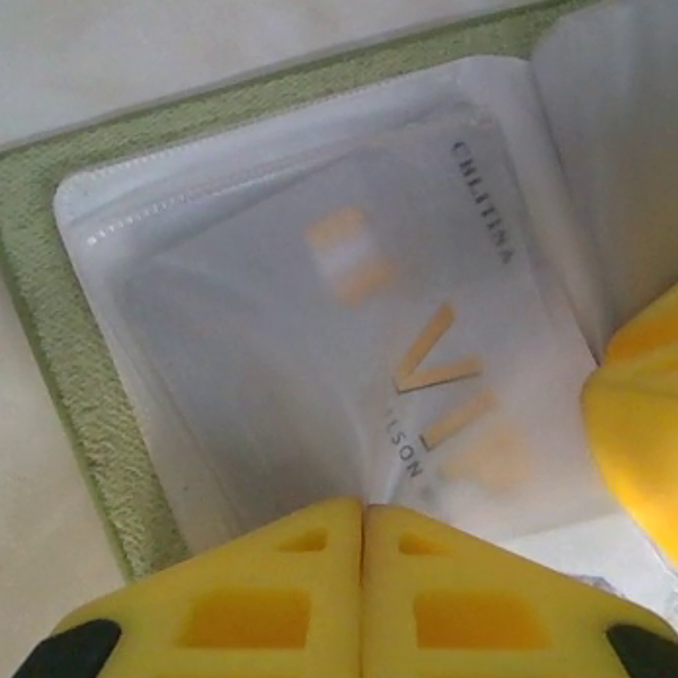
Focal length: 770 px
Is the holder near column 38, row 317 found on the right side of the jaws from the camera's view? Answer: No
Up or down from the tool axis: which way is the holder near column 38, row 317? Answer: Up
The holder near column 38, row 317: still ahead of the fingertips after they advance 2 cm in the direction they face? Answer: No
